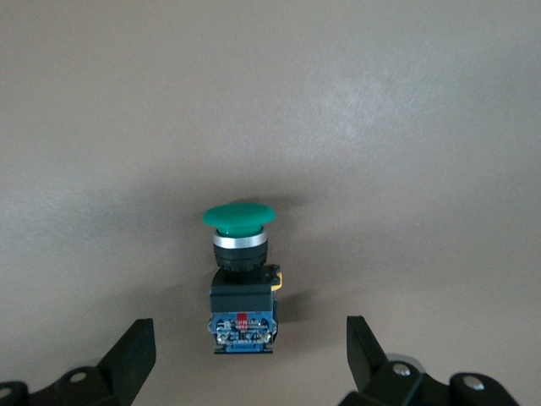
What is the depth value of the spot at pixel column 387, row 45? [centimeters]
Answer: about 18.1 cm
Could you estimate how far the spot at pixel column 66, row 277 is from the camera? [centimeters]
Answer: about 20.3 cm
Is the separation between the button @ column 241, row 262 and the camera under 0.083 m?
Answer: no
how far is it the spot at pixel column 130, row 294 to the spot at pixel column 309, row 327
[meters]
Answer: about 0.114 m
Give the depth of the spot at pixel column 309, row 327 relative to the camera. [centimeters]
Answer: about 20.5 cm
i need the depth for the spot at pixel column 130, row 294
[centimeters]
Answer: about 20.4 cm
